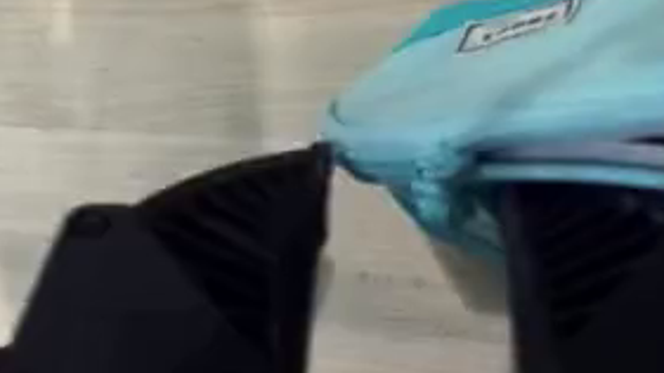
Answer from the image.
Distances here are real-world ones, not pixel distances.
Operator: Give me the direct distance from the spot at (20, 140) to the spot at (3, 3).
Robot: around 6.0cm
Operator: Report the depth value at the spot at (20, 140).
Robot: around 38.8cm
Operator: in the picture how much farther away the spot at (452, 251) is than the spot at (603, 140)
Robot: around 10.6cm
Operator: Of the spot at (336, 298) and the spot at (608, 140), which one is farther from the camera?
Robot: the spot at (336, 298)
